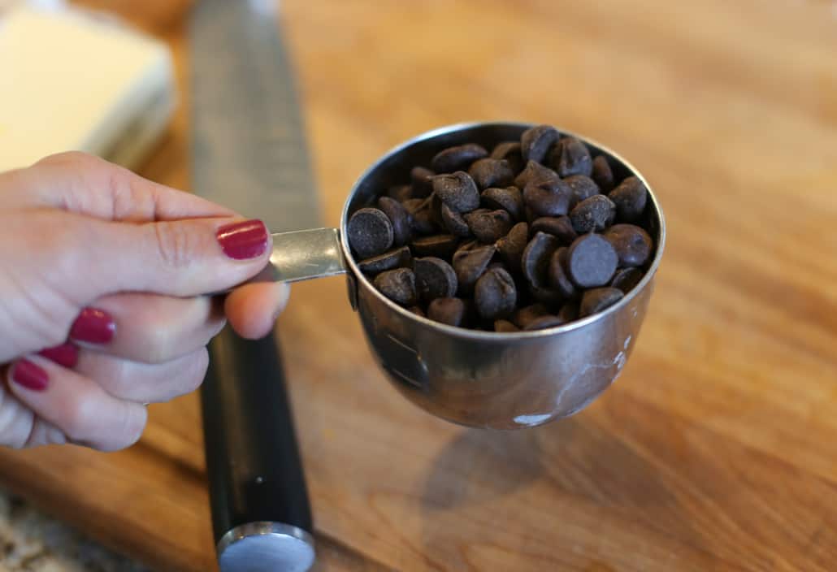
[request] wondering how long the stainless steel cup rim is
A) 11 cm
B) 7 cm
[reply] B)
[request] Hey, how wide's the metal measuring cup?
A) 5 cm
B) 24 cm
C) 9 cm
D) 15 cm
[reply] C)
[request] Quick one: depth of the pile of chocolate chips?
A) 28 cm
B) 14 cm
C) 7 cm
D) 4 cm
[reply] A)
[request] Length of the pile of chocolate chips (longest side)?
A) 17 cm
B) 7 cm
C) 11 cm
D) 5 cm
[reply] B)
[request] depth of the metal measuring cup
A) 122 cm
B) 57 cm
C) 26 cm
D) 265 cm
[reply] C)
